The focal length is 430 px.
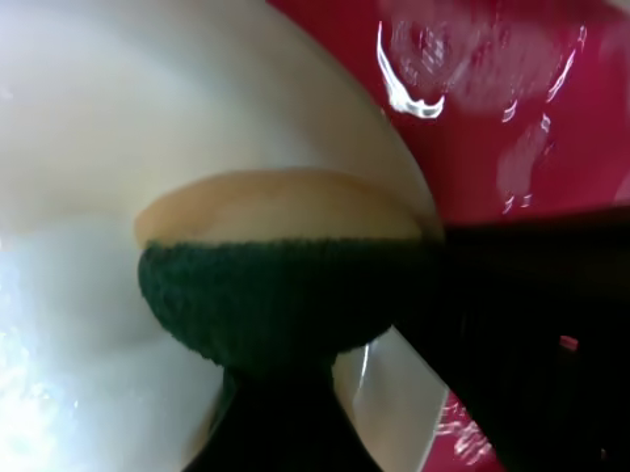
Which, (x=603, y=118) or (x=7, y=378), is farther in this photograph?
(x=603, y=118)

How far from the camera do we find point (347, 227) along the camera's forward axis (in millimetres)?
77

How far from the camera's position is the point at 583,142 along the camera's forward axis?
0.426ft

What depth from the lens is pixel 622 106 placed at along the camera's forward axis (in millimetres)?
132

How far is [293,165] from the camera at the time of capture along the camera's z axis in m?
0.08

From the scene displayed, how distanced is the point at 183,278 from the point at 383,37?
0.215 ft

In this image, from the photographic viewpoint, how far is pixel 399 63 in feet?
0.32

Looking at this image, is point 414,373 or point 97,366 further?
point 414,373

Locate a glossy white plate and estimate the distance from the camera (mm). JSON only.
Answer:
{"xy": [22, 197], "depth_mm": 67}

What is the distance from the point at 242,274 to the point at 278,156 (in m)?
0.02

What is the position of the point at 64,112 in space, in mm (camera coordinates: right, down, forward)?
(-40, -20, 65)

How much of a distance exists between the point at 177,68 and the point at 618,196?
14.6 cm

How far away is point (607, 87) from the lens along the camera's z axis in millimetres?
126

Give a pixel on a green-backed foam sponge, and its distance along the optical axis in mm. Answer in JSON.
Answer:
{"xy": [274, 295], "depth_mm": 73}

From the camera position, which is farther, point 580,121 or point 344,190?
point 580,121

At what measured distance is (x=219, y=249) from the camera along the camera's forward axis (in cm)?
7.2

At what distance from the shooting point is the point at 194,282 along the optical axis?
0.237 feet

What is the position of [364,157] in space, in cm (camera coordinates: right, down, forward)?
(1.0, -1.5, 8.5)

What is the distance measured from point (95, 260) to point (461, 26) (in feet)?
0.31
